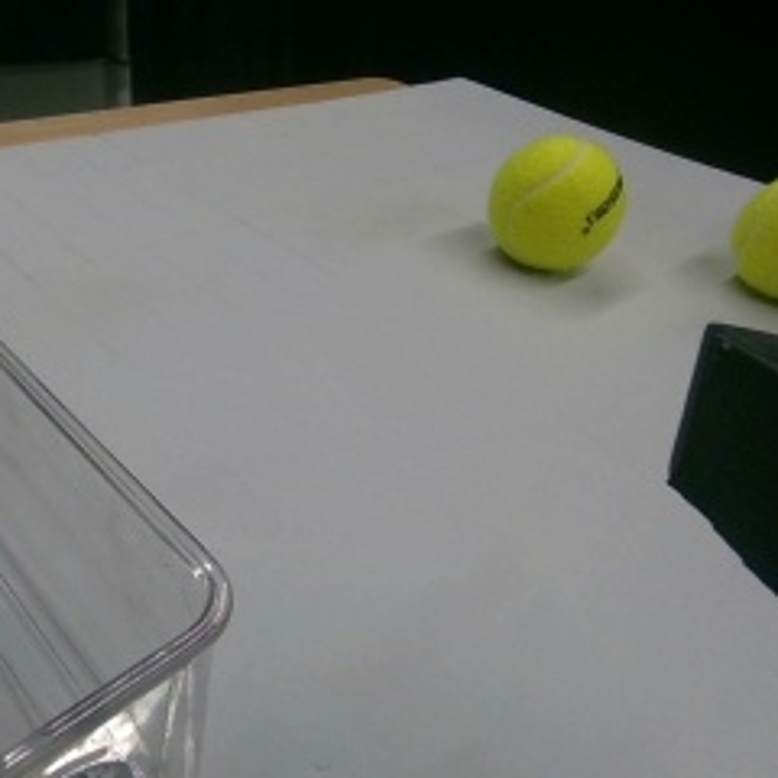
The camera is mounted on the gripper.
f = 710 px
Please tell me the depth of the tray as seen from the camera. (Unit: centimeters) 16.5 centimetres
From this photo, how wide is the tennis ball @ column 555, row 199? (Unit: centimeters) 6.3 centimetres
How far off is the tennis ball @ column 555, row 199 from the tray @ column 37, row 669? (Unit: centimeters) 29.4 centimetres
